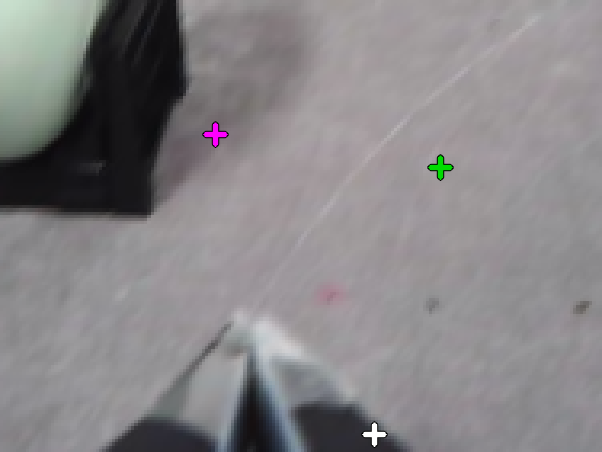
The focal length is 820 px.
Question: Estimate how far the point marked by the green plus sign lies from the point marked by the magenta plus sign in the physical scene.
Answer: 11 cm

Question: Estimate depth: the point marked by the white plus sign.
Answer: 10 cm

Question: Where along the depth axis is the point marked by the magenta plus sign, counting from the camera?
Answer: 41 cm

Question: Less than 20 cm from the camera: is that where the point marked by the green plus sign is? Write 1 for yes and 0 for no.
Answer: 0

